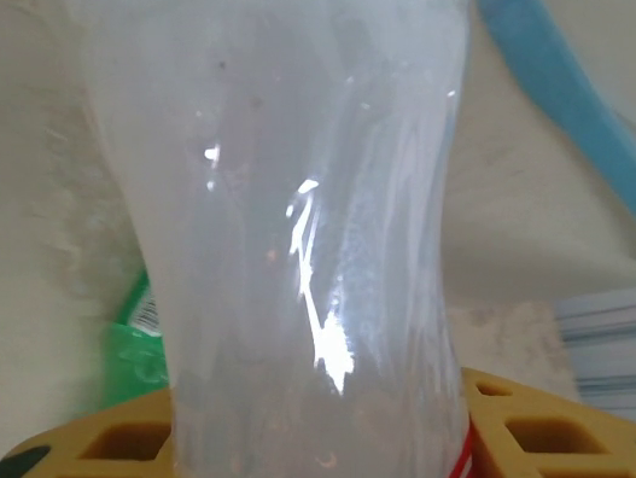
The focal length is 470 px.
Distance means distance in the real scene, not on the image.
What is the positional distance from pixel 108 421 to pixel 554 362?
0.673 meters

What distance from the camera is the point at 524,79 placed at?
211 mm

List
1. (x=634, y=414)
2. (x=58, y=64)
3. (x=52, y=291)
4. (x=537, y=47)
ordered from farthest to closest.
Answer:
(x=634, y=414)
(x=58, y=64)
(x=52, y=291)
(x=537, y=47)

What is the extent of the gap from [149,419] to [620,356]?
2.514 feet

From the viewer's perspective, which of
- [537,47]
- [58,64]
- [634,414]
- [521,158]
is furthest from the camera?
[634,414]

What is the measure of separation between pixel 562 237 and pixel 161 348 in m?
0.211

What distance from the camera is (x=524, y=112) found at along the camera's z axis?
216mm

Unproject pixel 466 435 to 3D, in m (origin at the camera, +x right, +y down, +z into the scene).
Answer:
(0.021, 0.028, 0.067)

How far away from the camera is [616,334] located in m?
0.670

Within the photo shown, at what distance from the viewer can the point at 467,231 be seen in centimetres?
26.8

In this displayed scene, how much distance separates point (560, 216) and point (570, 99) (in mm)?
59

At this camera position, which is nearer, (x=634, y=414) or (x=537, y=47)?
(x=537, y=47)

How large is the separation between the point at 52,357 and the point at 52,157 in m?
0.114

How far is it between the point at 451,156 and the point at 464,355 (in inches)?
12.10

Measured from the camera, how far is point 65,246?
27.0 cm

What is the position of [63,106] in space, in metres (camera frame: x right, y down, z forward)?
(-0.156, -0.081, 0.289)

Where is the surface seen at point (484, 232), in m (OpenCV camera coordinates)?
(0.094, -0.004, 0.262)

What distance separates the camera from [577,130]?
19.8 centimetres

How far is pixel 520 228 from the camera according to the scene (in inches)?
9.68

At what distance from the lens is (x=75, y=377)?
25.6 centimetres

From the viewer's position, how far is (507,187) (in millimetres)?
237

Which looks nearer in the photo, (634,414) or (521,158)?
(521,158)
